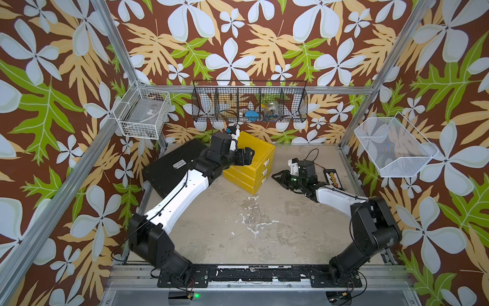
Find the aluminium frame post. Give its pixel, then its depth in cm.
(402, 43), 78.1 cm
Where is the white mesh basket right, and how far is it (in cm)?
(397, 149), 81.9 cm
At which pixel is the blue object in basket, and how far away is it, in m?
(252, 116), 0.957 m
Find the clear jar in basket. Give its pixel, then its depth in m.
(272, 111), 0.995 m
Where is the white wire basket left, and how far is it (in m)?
(142, 113), 0.871 m
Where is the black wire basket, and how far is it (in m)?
(221, 101), 0.992 m
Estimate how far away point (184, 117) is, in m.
1.108
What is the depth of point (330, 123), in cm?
115.3
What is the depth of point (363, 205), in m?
0.493
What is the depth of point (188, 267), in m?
0.658
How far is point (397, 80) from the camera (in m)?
0.831
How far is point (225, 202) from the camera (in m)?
0.977
